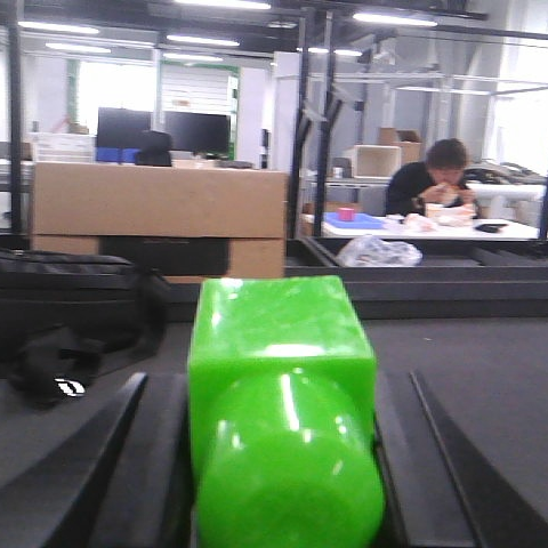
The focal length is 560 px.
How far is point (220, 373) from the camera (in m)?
0.093
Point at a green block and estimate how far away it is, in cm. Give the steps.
Position in the image: (279, 343)
Opposite edges: (190, 416), (375, 410)
Size in the image = √((375 − 190)² + (416 − 410)²) = 185 px
Real size ≈ 3.0 cm
Distance from the camera = focal length × real size ÷ size in the image = 560 × 3.0 ÷ 185 = 9.1 cm
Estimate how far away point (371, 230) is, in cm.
234.9
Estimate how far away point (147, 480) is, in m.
0.084
